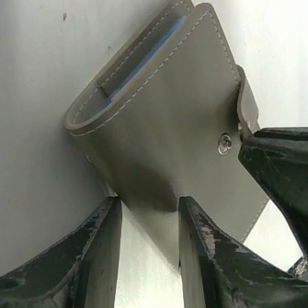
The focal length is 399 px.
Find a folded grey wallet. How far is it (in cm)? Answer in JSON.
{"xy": [170, 127], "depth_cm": 14.2}
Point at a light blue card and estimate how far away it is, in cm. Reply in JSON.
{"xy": [146, 60], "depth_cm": 14.5}
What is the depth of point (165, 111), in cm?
13.9
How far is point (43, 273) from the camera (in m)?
0.079
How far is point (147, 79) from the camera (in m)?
0.131
